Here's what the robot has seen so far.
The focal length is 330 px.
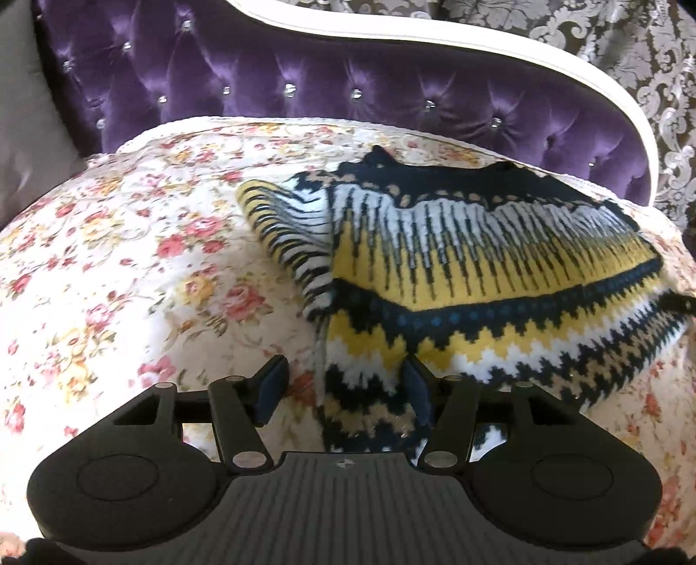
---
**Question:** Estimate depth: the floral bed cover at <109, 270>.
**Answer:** 17.4cm.

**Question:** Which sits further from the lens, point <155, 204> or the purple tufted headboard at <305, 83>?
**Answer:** The purple tufted headboard at <305, 83>.

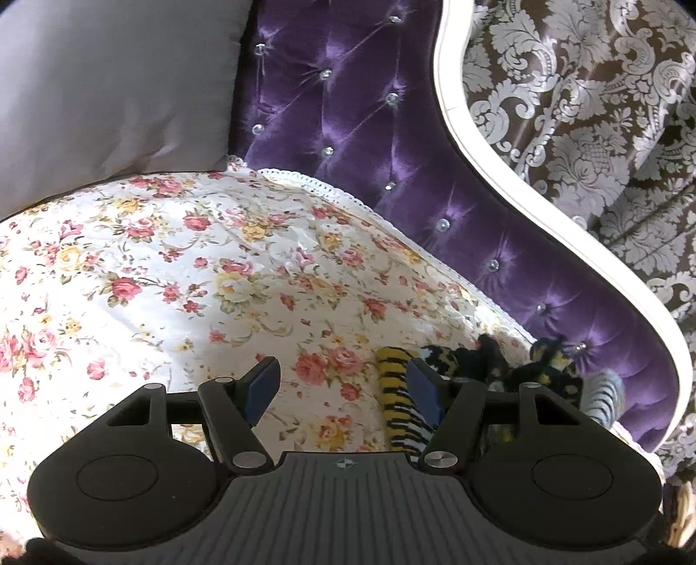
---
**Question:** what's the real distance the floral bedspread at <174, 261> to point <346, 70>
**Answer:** 31.8cm.

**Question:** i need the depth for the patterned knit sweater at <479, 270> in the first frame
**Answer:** 18.5cm.

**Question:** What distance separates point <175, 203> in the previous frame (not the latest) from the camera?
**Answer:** 22.8cm.

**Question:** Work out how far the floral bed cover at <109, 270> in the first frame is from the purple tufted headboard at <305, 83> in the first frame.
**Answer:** 32.7cm.

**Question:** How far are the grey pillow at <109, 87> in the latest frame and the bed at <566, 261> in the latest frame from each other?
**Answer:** 53.5cm.

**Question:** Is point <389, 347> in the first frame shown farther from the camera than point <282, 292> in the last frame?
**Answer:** No.

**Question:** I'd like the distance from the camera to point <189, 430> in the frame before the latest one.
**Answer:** 12.2cm.

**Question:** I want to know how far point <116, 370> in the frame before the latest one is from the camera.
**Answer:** 13.3cm.

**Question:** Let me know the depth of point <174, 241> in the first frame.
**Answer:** 19.8cm.

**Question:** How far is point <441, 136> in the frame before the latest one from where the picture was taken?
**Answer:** 36.3cm.

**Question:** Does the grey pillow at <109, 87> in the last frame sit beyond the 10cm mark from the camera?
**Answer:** Yes.

